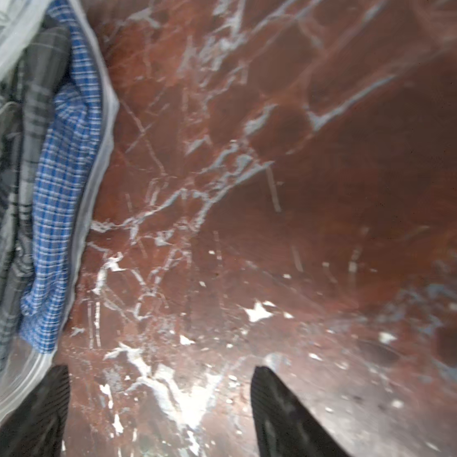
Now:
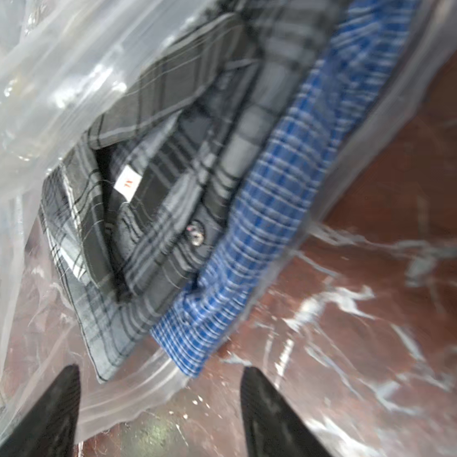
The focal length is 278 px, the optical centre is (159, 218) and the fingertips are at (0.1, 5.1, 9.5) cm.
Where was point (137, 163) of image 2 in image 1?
out of view
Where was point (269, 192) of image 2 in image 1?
[42, 210]
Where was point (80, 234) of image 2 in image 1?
out of view
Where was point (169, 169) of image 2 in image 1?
out of view
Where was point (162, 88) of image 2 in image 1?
out of view
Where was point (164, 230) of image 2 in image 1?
[2, 252]
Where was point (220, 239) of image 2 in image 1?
[32, 247]
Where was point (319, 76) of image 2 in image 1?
[52, 138]
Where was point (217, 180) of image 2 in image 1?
[19, 209]
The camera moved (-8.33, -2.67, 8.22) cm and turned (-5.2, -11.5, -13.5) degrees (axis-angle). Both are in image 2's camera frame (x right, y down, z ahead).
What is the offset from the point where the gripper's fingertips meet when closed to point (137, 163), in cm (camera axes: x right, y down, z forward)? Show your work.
Match in image 1: out of view, so can't triangulate
Depth by eye ≈ 18.0 cm
Right of the camera ≈ -1.4 cm
Down from the camera ≈ -3.3 cm
From the fingertips = (right, down, depth) - fingertips = (-1.4, -3.3, 18.0) - (0.1, 5.1, 9.5) = (-1.5, -8.4, 8.5) cm
Would closing now pinch that exact spot? no
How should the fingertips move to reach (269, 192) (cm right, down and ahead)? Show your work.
Match in image 1: (42, 210)
Lens distortion: small
Corrected for the turn = (42, 210) rotated by (5.2, 11.5, 13.5) degrees = (110, 166)
Disparity in x = 110 - 269 = -159 px
Pixels from centre = 110 - 159 = -49 px
Depth = (focal length · move right - pixels from centre · move ahead) / disparity = (278 · (-8.33) - (-49) · 8.22) / (-159) = (-2315.74 - (-402.78)) / (-159) = -1912.96 / (-159) = 12.0 cm
Right of the camera = (x - centre x) · depth / focal length = (269 - 159) · 12.0 / 278 = 4.7 cm
Down from the camera = (y - centre y) · depth / focal length = (192 - 218) · 12.0 / 278 = -1.1 cm
From the fingertips = (right, down, depth) - fingertips = (4.7, -1.1, 12.0) - (0.1, 5.1, 9.5) = (4.6, -6.2, 2.5) cm
Would closing now pinch that exact spot? no
